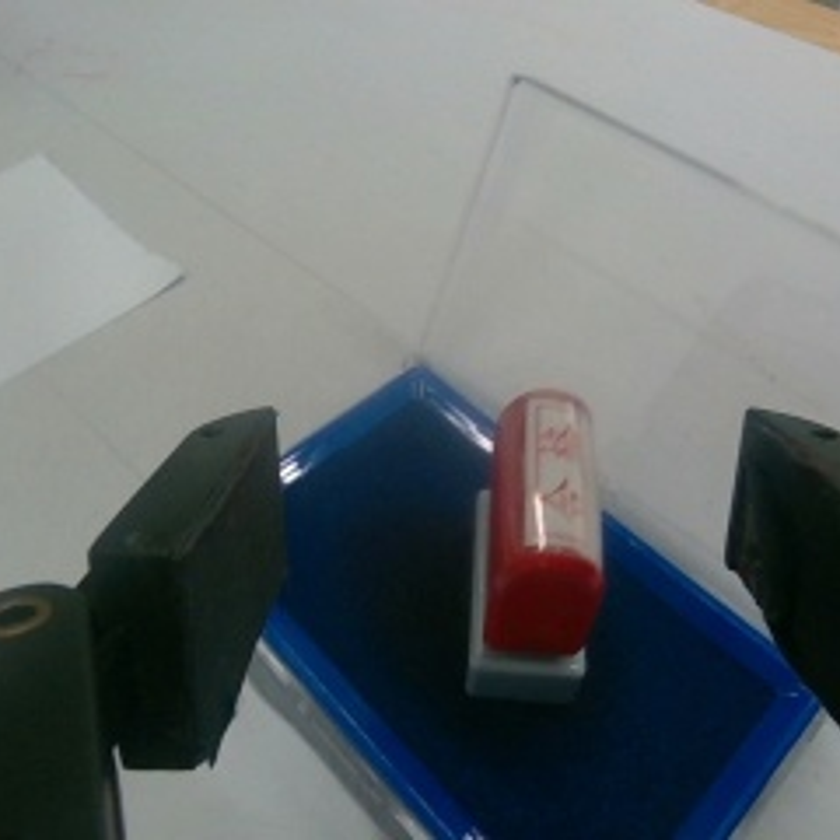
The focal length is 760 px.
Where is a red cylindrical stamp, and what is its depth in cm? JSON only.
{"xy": [547, 575], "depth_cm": 13.3}
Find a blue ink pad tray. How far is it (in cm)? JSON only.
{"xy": [638, 761], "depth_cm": 15.8}
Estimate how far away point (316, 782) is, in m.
0.168
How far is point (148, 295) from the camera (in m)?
0.262
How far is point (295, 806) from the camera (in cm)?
16.5
